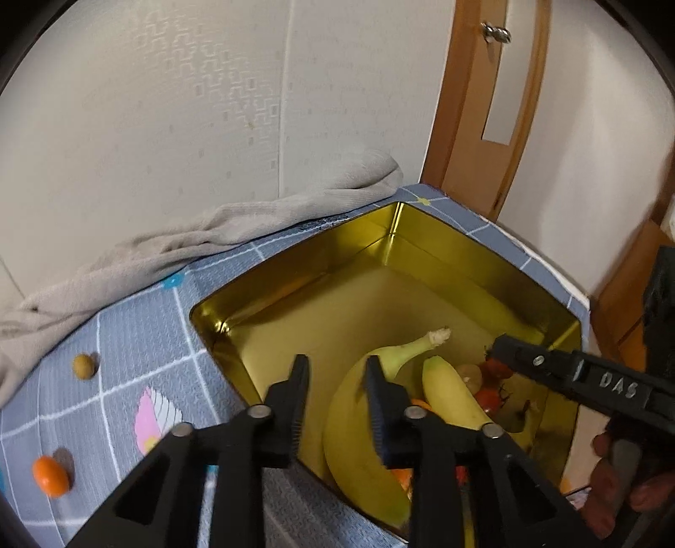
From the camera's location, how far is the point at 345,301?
0.254 metres

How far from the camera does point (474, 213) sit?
1.472ft

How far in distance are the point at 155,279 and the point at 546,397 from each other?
436 mm

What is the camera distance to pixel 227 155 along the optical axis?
10.12 inches

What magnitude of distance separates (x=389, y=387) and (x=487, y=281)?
250 millimetres

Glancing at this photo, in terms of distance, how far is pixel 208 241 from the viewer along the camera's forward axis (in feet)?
0.882

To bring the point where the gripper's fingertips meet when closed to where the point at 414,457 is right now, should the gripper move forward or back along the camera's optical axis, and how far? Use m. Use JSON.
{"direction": "back", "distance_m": 0.066}

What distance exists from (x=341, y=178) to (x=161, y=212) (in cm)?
26.8

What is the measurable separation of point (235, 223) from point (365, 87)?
0.283m

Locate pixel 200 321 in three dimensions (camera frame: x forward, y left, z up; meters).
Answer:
(0.174, 0.100, -0.021)

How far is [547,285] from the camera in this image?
1.063 ft

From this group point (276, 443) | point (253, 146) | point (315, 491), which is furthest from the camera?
point (253, 146)

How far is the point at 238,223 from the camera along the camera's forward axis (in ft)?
0.962

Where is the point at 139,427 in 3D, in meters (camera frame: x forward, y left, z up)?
(0.139, 0.154, -0.106)

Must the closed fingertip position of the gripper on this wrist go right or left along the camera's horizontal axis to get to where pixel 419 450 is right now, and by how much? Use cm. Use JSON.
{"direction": "right", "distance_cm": 2.5}

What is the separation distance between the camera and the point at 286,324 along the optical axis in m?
0.226

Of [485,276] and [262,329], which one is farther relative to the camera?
[485,276]

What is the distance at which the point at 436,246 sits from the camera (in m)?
0.307

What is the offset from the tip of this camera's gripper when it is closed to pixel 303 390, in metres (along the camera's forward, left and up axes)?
(-0.027, 0.013, -0.006)

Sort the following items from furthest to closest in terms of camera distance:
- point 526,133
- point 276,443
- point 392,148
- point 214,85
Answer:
point 526,133 → point 392,148 → point 214,85 → point 276,443

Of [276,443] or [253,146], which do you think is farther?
[253,146]

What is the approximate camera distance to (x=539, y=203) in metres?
1.044

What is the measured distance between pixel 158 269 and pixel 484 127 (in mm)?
919

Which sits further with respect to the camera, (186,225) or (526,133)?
(526,133)

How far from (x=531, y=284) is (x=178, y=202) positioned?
419mm

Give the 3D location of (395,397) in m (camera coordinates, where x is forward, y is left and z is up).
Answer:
(0.088, -0.022, -0.039)

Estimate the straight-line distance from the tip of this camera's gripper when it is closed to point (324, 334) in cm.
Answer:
9.5
